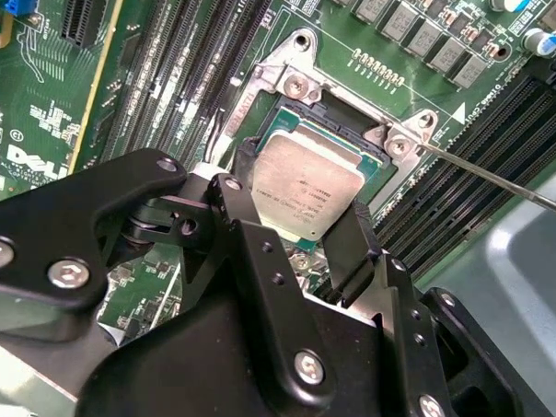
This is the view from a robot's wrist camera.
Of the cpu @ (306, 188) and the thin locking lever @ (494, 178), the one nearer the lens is the thin locking lever.
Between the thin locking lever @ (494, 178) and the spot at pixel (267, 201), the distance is 3 in.
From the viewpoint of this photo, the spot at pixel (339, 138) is 6 in away.
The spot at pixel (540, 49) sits 5 in from the camera.
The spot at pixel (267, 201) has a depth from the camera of 6 in.
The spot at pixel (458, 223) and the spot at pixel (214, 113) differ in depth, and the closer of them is the spot at pixel (214, 113).
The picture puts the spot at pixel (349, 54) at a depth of 5 in.
